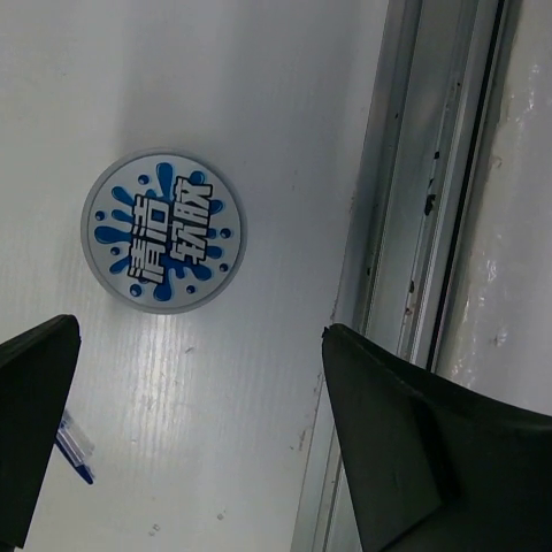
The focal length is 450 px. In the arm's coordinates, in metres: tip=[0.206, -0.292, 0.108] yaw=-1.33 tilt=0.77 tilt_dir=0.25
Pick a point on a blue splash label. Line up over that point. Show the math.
Blue splash label: at (163, 223)
Going straight down, the gripper lands at: (201, 315)
Error right in the image ≈ -0.014 m
Error up in the image ≈ 0.035 m
Image right, in the arm's axes = (cos(yaw), sin(yaw)) = (cos(-1.33), sin(-1.33)) = (0.238, -0.971)
Image up, in the arm's axes = (-sin(yaw), cos(yaw)) = (0.971, 0.238)
Move = error right × image right + error up × image up = -0.014 × (0.238, -0.971) + 0.035 × (0.971, 0.238) = (0.031, 0.022) m
Goal = tip + move = (0.206, -0.292) + (0.031, 0.022) = (0.237, -0.270) m
Length of the move = √(0.031² + 0.022²) = 0.038 m
Lined up to begin with (within 0.02 m)? 0.038 ≥ 0.02, so no
